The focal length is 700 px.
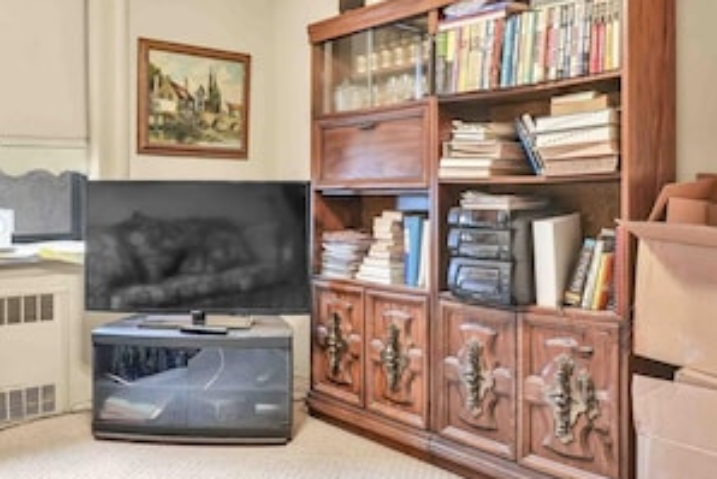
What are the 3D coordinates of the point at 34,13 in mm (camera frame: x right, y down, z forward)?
(-1607, -1123, 3244)

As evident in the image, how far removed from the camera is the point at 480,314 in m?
2.83

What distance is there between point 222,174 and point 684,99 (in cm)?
240

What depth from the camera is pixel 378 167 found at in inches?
127

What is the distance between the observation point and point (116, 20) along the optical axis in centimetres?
346

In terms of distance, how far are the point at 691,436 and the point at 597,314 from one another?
0.45m

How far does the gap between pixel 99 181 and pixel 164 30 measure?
1026 millimetres

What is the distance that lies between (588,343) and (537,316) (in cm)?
19

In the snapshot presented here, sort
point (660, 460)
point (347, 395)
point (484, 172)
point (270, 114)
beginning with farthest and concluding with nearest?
1. point (270, 114)
2. point (347, 395)
3. point (484, 172)
4. point (660, 460)

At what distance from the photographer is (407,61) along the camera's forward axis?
314cm

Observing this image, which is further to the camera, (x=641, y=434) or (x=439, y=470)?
(x=439, y=470)

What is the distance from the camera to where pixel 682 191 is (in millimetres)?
2340

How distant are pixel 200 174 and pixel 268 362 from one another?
1.27m

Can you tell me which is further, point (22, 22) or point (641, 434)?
point (22, 22)

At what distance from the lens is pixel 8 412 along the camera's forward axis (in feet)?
10.7

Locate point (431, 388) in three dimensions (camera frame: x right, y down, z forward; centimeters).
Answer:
(28, 61, 301)

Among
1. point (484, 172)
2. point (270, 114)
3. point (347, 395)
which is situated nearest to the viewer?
point (484, 172)

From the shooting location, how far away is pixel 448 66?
9.60ft

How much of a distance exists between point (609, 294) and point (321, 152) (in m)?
1.54

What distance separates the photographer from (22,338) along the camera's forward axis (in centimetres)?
326

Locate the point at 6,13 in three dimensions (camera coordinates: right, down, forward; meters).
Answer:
(-1.71, -1.10, 3.15)

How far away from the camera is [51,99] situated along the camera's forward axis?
3335 millimetres

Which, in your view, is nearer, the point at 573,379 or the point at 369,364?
the point at 573,379
